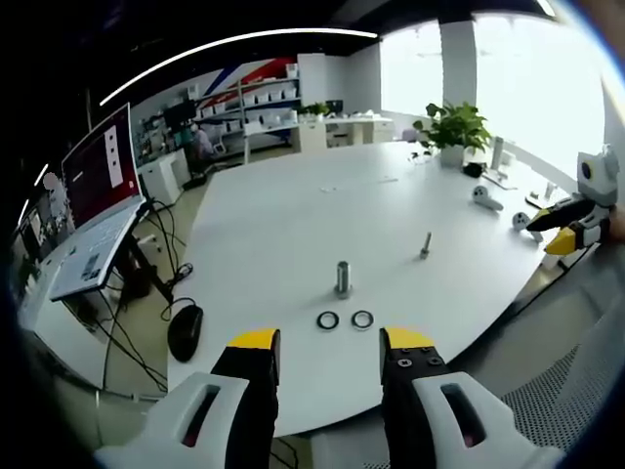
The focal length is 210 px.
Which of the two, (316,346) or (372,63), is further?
(372,63)

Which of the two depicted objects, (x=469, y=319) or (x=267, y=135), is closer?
(x=469, y=319)

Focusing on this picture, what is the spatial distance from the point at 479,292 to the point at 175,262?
86.99 inches

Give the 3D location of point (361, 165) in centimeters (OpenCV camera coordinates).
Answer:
(15.4, -32.3, 86.6)

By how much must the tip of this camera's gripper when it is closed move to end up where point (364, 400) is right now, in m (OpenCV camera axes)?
(0.050, 0.152, 0.076)

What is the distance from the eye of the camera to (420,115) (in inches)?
104.11

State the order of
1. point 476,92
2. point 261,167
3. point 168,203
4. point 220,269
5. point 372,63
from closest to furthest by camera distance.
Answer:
point 220,269, point 261,167, point 476,92, point 168,203, point 372,63

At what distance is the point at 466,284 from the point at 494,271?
100 millimetres

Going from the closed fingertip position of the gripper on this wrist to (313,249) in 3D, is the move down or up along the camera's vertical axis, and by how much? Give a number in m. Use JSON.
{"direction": "up", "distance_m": 0.028}

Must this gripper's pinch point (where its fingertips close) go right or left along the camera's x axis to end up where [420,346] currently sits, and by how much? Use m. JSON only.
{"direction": "right", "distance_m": 0.048}

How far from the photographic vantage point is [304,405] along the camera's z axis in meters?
0.199

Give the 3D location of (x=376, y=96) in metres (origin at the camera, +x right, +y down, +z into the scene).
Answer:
(1.036, -2.980, 3.495)

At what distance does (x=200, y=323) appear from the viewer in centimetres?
29.1

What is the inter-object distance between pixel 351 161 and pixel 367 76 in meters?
4.202

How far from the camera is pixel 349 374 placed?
23.1 cm

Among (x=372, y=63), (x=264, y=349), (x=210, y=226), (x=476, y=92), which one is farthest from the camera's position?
(x=372, y=63)

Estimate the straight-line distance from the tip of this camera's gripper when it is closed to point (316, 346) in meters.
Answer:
0.177

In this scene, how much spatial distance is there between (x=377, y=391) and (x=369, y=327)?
0.100 m

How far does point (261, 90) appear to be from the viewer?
390.6 cm

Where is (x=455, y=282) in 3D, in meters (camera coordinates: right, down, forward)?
(0.243, 0.082, 0.331)

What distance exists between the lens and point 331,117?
323.7cm

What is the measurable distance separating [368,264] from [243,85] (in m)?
5.443

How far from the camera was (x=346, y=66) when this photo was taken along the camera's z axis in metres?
3.969

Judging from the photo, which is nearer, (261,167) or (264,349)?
(264,349)

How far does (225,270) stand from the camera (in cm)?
40.1

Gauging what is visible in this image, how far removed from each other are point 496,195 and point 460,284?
0.594 meters

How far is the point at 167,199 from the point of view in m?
2.498
